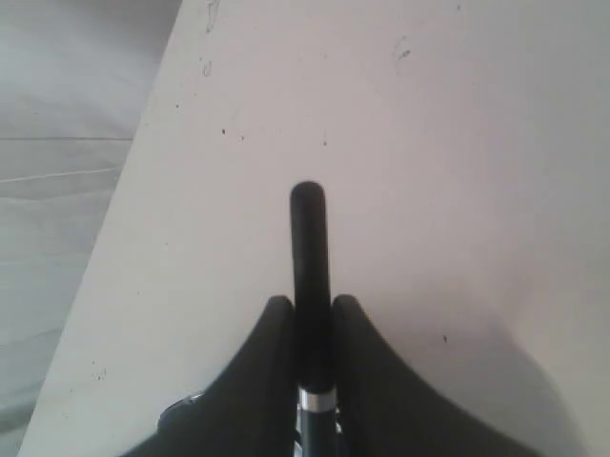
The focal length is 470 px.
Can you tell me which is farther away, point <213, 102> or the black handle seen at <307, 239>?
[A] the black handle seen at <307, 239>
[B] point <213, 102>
[B]
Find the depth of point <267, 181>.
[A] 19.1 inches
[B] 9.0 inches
[B]
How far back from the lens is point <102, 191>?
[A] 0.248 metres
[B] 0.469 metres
[B]
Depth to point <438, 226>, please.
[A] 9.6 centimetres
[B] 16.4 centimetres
[B]
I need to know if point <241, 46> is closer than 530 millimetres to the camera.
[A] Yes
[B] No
[A]
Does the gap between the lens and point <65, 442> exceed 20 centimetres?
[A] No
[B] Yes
[B]
